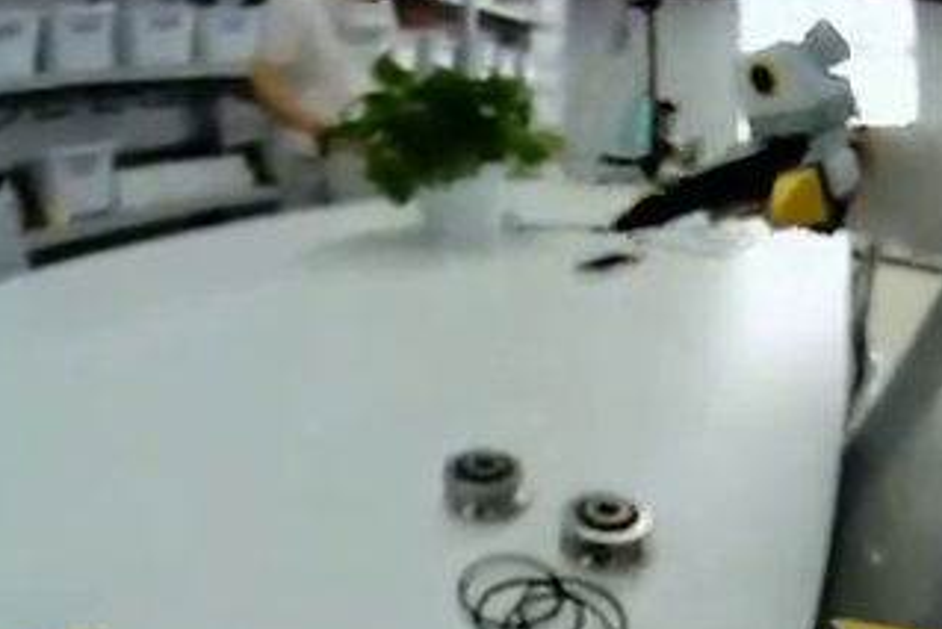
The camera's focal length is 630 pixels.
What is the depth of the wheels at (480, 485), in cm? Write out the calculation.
Actual size ≈ 3.8 cm
Opposite edges: (444, 485), (521, 485)
Size in pixels = 521 − 444 = 77 px
Depth = focal length × actual size ÷ size in pixels = 630 × 3.8 ÷ 77 = 31.1 cm
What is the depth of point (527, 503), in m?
0.31
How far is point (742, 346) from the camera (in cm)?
52.5
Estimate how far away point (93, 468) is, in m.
0.34
